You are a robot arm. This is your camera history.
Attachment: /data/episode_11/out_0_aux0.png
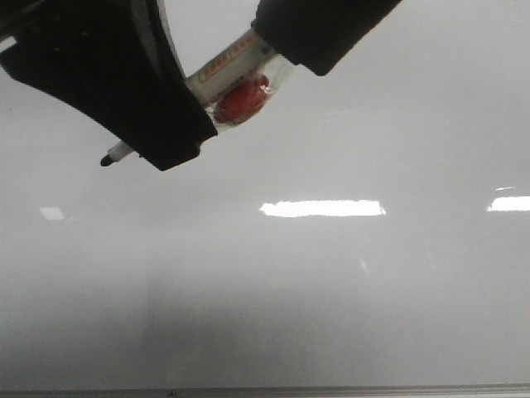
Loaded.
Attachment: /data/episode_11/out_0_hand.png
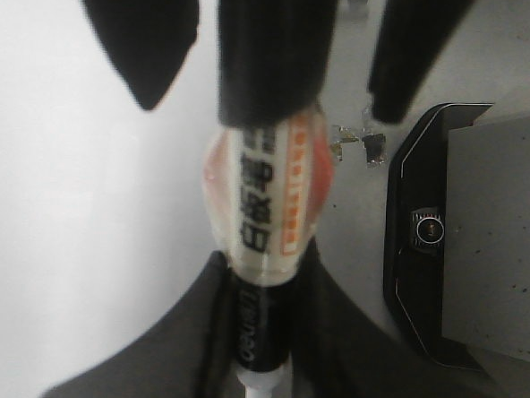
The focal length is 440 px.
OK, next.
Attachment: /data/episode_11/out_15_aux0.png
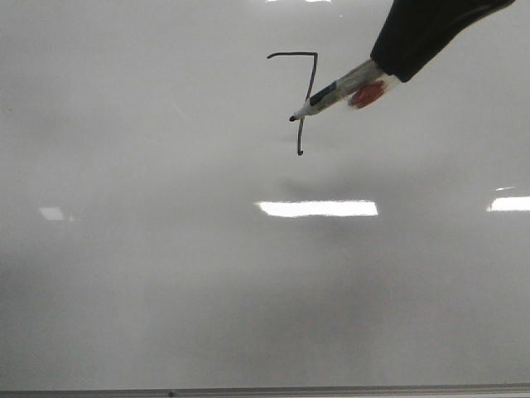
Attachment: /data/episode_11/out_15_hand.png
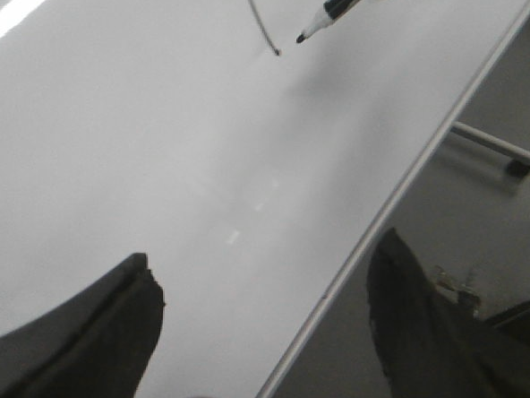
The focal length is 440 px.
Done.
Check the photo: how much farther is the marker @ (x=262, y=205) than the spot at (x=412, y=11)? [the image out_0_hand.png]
1.0 inches.
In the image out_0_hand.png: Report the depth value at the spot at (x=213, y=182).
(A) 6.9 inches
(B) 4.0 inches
B
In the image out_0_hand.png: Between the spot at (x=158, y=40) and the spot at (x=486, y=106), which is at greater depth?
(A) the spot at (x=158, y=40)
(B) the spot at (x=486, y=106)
B
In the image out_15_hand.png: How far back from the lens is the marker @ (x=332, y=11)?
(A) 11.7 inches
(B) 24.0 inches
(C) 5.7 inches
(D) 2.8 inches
A
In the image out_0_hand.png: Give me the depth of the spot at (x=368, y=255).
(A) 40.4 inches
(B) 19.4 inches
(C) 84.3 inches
A
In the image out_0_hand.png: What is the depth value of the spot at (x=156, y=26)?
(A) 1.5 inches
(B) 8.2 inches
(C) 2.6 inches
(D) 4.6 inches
C
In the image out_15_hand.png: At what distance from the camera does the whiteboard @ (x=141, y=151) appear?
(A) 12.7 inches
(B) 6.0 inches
A
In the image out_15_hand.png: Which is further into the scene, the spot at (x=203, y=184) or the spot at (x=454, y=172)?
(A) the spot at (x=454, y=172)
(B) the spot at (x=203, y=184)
A
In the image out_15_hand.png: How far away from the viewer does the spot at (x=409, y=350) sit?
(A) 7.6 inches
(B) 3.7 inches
B
